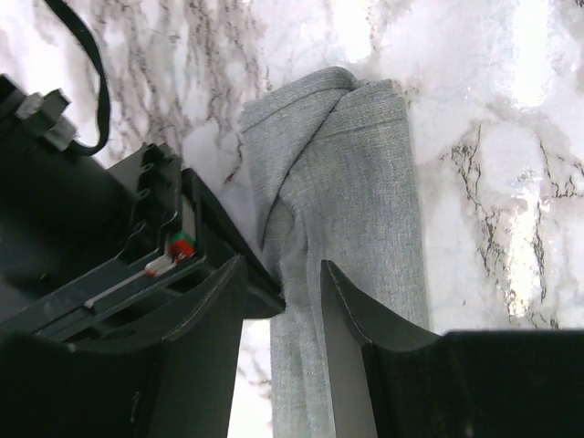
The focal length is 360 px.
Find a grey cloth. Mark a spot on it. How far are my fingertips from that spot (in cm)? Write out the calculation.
Where the fingertips would meet: pixel (279, 268), depth ≈ 14.9 cm
Grey cloth: pixel (327, 137), depth ≈ 17.0 cm
Ahead = object depth − fingertip depth = 17.0 − 14.9 = 2.1 cm
Right of the fingertips ≈ 2.2 cm
Down from the fingertips ≈ -5.9 cm
Total distance = √(ahead² + right² + down²) = √(2.1² + 2.2² + (-5.9)²) = 6.6 cm
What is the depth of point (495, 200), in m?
0.17
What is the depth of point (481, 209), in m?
0.18
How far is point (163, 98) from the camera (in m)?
0.22
